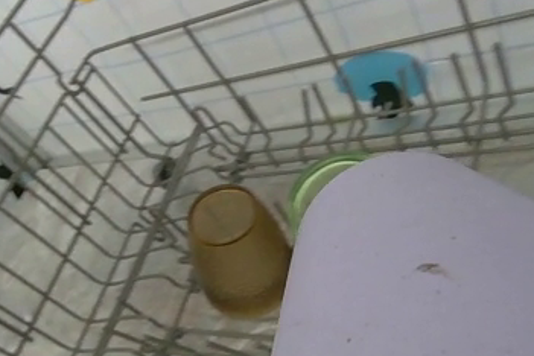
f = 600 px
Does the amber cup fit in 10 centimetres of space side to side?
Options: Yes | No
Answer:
Yes
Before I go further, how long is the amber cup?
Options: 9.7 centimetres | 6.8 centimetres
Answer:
9.7 centimetres
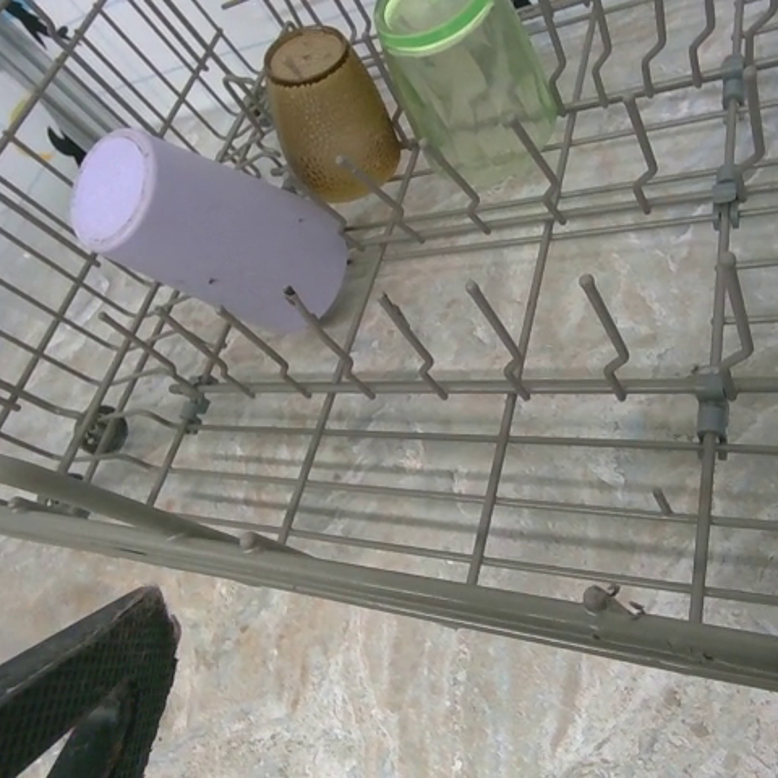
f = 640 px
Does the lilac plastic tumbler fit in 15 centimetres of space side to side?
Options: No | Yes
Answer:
Yes
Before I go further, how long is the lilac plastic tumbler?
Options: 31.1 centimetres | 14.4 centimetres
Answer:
14.4 centimetres
